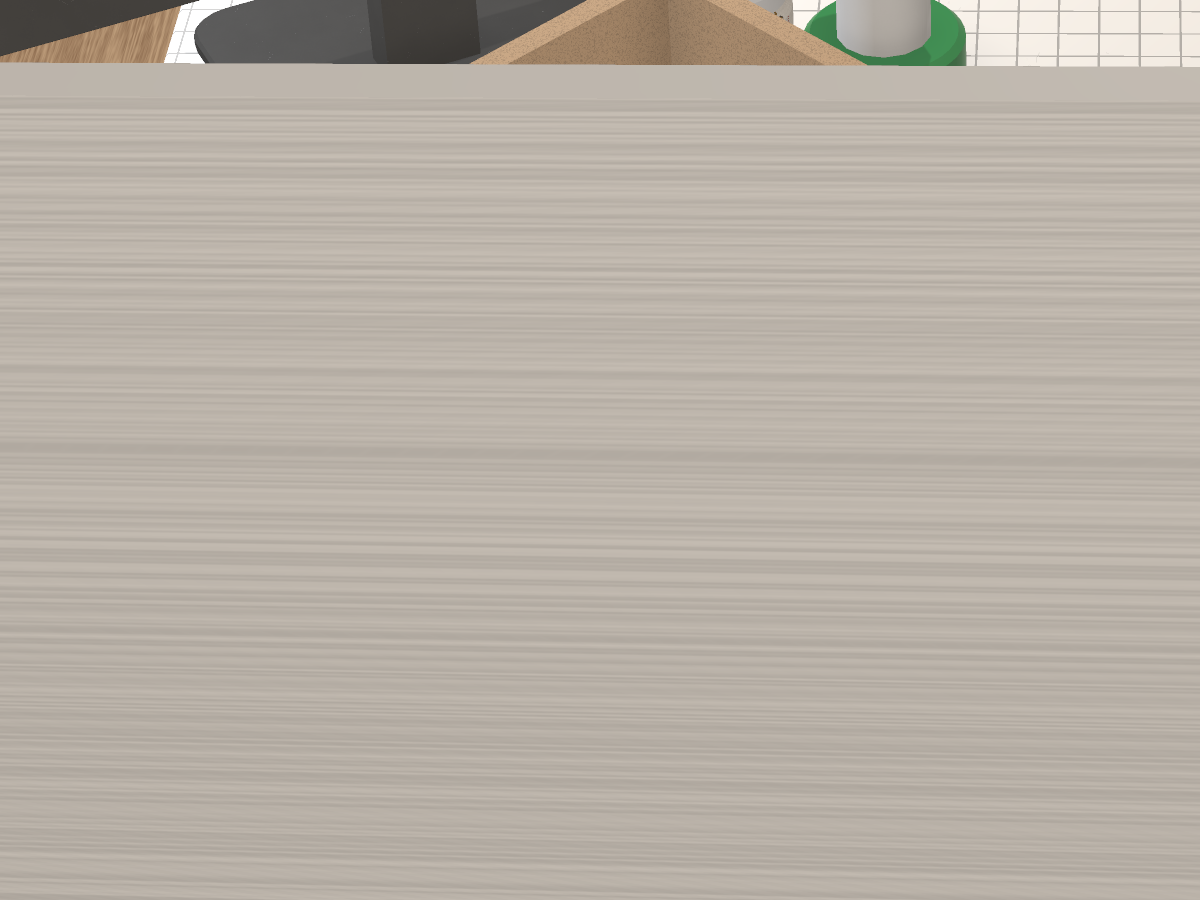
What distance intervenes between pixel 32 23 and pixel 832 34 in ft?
1.425

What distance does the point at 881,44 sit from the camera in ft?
7.802

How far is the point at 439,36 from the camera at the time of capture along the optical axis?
7.993ft

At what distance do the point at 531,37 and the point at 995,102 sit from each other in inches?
25.81

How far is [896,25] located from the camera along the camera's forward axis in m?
2.372

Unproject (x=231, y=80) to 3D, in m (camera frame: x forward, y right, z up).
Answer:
(1.489, -0.125, 0.125)

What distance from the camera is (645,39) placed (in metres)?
2.127

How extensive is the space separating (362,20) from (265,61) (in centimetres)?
6.5

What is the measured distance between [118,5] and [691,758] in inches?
33.61

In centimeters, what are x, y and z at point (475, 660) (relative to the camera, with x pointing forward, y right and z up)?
(163.2, -4.6, -7.8)

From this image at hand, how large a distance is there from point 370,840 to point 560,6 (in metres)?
0.889

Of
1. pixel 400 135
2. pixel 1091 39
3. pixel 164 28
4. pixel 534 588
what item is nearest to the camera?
pixel 400 135

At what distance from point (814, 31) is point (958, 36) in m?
0.079

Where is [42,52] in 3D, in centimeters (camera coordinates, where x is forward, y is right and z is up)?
(370.7, -47.1, 33.6)

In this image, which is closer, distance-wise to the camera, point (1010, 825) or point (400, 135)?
point (400, 135)

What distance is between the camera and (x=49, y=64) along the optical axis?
4.932 ft

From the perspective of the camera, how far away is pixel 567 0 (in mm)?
2492

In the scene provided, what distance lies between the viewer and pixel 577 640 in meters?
1.621

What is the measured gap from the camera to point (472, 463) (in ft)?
5.159

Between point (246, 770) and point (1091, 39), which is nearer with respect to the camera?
point (246, 770)

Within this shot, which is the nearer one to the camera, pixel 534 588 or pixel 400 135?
pixel 400 135

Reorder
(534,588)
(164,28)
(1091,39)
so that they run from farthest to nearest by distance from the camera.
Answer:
1. (164,28)
2. (1091,39)
3. (534,588)

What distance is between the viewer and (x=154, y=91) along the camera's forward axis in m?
1.486
